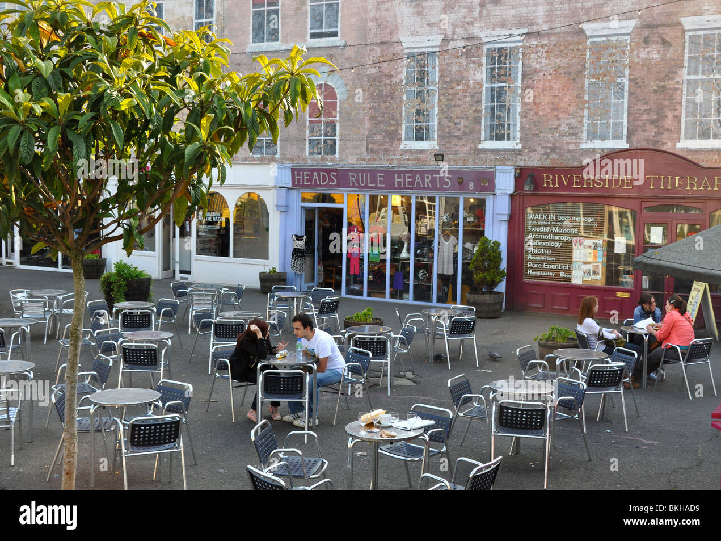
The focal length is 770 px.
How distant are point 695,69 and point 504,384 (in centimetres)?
1097

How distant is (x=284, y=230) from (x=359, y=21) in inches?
234

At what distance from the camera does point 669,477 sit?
7.79 metres

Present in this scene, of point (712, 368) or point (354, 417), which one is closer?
point (354, 417)

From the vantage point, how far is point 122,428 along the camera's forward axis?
7.17 m

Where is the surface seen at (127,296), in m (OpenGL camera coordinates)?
(-5.07, -0.55, -16.76)

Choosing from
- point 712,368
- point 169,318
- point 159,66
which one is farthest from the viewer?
point 169,318

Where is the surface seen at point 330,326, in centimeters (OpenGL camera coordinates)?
(-64, -119, -1655)

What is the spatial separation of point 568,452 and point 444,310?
5.68m

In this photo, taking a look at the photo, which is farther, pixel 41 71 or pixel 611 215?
pixel 611 215

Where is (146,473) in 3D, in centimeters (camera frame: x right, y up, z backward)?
(-216, -204, -776)

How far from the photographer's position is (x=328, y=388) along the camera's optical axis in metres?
11.2

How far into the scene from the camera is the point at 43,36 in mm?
6399

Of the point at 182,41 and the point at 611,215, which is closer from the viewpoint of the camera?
the point at 182,41

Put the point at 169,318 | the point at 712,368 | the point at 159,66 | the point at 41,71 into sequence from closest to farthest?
the point at 41,71, the point at 159,66, the point at 712,368, the point at 169,318

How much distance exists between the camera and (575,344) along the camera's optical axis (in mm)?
12488

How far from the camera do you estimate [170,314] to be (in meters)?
14.4

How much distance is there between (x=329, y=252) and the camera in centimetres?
2150

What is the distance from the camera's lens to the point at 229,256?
22.8 metres

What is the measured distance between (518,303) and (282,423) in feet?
33.4

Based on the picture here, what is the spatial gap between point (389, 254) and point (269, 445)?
13.4 m

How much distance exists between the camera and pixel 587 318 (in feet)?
38.4

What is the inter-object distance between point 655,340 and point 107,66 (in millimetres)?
9293
